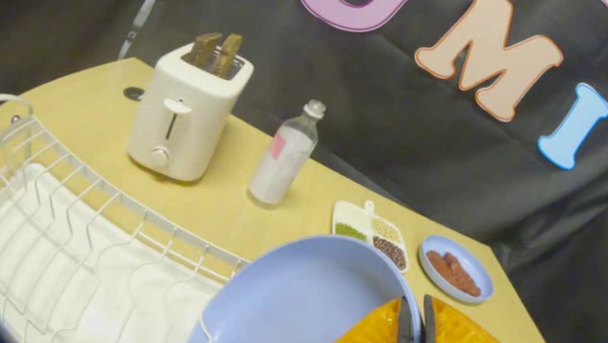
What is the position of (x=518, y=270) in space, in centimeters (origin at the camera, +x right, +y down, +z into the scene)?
(69.6, 39.9, 83.7)

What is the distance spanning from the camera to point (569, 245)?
2.580 ft

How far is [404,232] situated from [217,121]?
0.43m

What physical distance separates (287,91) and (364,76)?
19.1 cm

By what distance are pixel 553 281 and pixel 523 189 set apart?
0.46 metres

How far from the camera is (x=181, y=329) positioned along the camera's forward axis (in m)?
0.25

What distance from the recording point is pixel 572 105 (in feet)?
2.04

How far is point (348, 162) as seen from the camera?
819 mm

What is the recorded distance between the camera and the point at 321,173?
2.130 ft

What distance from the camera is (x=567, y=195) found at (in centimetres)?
69.1

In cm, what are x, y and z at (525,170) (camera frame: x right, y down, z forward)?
(61.4, -0.7, 72.6)

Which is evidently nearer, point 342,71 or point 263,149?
point 263,149

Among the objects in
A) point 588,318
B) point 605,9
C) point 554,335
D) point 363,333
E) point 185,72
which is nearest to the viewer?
point 363,333

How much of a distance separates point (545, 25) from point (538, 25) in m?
0.03

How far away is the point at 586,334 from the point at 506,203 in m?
0.62

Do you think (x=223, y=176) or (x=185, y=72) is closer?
(x=185, y=72)

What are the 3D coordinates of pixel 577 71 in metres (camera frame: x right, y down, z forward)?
(0.714, -0.338, 0.580)

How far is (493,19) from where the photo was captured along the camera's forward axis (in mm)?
583

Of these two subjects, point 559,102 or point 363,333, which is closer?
point 363,333

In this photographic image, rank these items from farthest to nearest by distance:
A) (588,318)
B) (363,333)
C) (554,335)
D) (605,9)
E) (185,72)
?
(554,335), (588,318), (605,9), (185,72), (363,333)

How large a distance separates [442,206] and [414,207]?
0.261 feet

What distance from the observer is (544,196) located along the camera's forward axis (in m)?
0.71

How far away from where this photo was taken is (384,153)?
79.0cm
